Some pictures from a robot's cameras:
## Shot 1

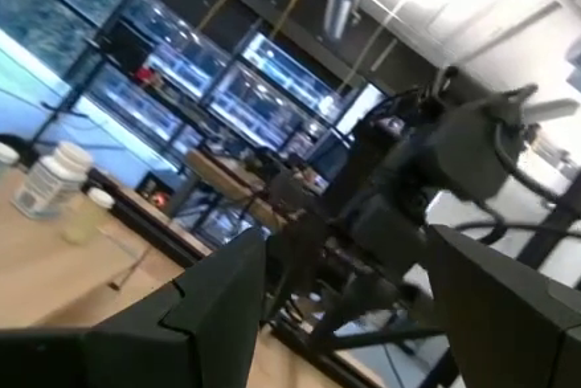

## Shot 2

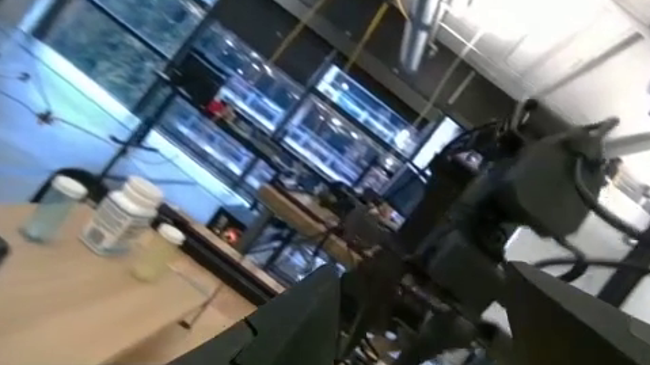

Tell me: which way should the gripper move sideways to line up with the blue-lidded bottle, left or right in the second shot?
Left

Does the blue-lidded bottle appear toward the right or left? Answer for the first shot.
Left

